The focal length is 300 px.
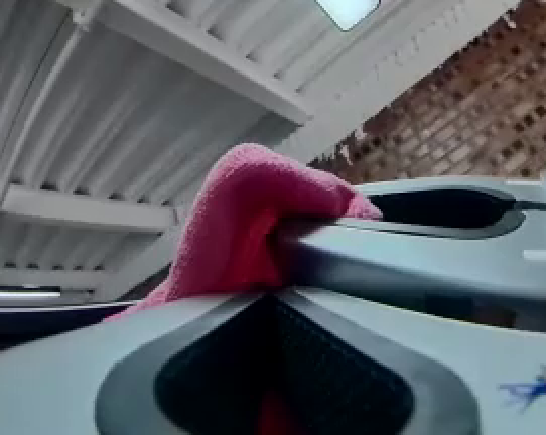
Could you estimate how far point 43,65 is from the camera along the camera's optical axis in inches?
40.71

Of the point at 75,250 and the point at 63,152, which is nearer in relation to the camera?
the point at 63,152

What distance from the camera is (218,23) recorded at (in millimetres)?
1191

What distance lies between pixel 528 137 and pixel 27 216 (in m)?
2.67

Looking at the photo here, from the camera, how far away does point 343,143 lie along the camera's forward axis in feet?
5.40

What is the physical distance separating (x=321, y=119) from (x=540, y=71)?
121.5 cm

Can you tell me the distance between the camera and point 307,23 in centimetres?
133.1

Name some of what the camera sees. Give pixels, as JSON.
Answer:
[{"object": "cloth", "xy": [240, 224]}]

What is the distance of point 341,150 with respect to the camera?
1.65m

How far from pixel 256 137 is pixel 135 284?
1787 mm

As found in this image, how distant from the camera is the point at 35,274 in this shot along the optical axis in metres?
2.63

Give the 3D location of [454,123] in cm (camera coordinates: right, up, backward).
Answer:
(86.5, 41.1, -125.5)

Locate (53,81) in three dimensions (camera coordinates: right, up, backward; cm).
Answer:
(-79.6, 43.1, -89.8)

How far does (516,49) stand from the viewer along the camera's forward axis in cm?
103.3

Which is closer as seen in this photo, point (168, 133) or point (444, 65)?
point (444, 65)

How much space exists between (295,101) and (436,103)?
794 millimetres

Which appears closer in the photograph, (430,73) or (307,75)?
(430,73)

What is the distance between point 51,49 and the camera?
985mm
